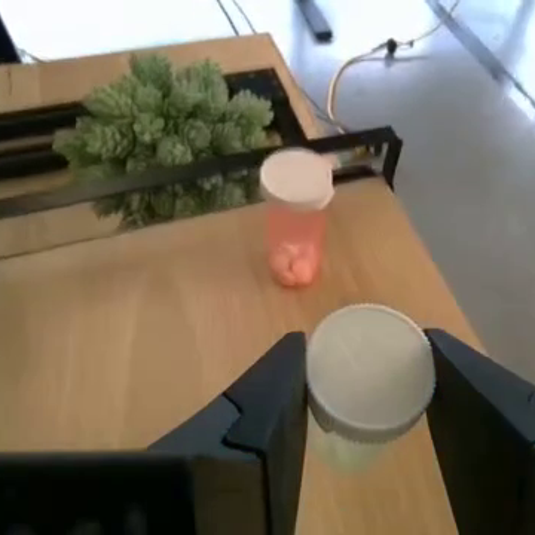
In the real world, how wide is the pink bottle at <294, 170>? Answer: 2.4 cm.
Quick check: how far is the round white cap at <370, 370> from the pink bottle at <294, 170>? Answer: 10.6 cm.
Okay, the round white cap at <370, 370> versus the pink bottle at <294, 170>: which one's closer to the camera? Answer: The round white cap.
